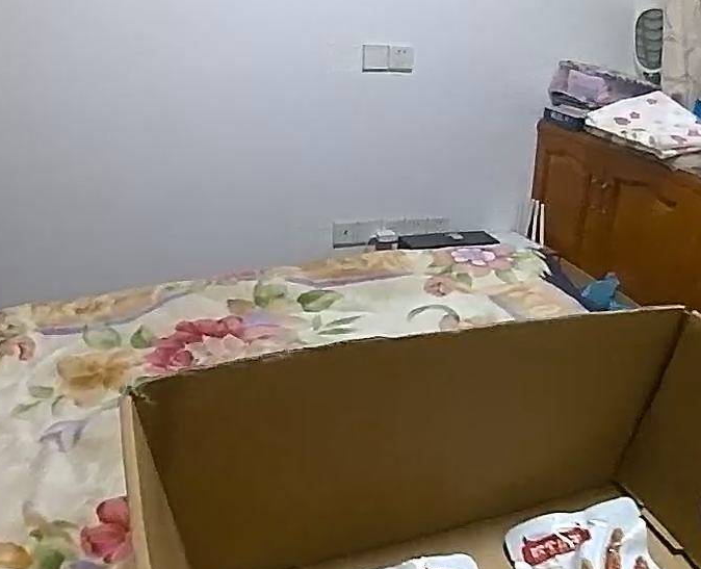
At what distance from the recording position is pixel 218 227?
2.010m

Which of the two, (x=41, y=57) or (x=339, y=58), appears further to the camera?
(x=339, y=58)

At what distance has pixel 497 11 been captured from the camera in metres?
1.994

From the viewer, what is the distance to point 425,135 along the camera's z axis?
6.939ft

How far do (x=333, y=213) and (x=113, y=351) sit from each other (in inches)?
46.08

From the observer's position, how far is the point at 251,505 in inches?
10.99

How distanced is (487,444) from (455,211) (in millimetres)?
2006

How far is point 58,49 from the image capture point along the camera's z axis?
5.310ft

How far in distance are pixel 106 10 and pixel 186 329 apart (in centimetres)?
108.1

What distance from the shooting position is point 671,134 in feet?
5.442

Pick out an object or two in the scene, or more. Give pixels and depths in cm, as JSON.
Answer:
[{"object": "flowered bed", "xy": [182, 343], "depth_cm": 109.6}]

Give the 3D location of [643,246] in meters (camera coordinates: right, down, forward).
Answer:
(0.858, -0.149, 1.761)

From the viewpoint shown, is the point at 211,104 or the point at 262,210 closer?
the point at 211,104

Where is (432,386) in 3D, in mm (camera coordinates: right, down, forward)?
(38, 47, 292)

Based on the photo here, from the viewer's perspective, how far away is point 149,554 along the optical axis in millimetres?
161

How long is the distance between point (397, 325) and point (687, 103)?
4.428 ft

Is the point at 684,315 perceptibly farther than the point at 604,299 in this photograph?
No

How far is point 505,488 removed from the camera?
33.3 cm
